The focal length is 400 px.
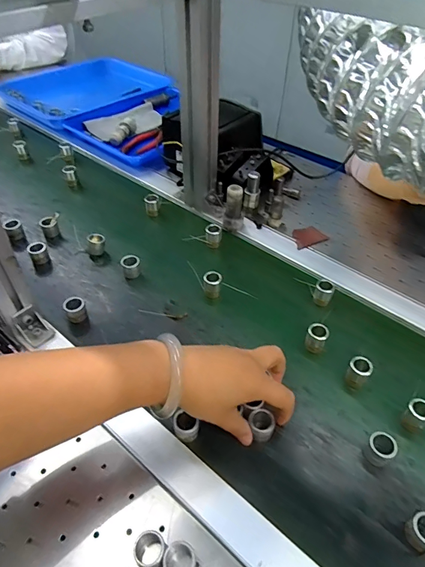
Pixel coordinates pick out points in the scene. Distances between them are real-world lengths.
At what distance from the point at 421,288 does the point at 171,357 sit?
403mm

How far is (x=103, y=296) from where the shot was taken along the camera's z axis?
0.547m

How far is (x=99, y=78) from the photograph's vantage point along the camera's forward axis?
1.117 meters

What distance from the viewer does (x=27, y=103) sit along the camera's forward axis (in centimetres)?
91.5

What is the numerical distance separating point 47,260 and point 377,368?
1.552 ft

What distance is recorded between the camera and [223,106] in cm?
70.5

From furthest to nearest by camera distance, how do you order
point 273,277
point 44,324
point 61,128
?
point 61,128, point 273,277, point 44,324

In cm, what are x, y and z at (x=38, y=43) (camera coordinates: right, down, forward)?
(-47.3, -65.2, 107.9)

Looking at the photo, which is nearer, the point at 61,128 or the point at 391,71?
the point at 391,71

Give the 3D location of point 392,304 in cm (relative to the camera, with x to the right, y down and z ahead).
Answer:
(24.6, 2.9, 54.0)

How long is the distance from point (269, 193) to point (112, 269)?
11.09 inches

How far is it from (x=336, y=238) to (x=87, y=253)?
15.38 inches

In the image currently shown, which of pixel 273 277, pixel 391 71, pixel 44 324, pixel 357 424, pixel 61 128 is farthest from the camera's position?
pixel 61 128

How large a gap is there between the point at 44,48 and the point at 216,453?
3.855 feet

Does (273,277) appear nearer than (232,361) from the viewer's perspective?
No

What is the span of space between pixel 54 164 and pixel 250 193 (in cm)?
40.4

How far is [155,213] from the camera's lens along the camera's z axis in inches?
26.20

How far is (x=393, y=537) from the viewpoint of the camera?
34.5 cm

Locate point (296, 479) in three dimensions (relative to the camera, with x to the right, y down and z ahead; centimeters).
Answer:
(8.1, 18.8, 38.2)

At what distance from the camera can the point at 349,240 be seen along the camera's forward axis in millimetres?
629

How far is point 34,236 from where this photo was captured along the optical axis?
63.1 cm

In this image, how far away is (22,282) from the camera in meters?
0.459
